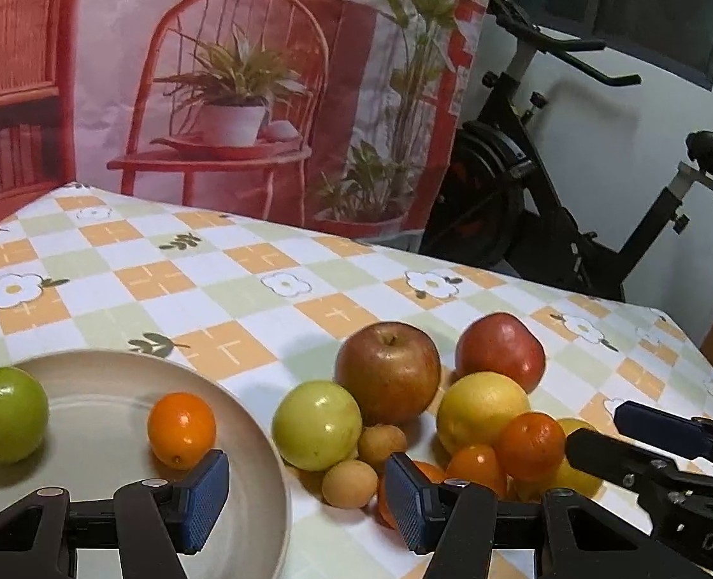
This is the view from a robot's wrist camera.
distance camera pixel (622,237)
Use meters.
Roughly 1.366 m.
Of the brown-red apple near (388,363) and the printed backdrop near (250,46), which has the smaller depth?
The brown-red apple.
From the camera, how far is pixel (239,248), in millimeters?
Roughly 465 mm.
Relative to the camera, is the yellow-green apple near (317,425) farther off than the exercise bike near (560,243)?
No.
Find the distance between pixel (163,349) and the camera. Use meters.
Roughly 0.305 m.
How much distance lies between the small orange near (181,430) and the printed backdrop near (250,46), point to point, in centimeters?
Roughly 82.0 cm.
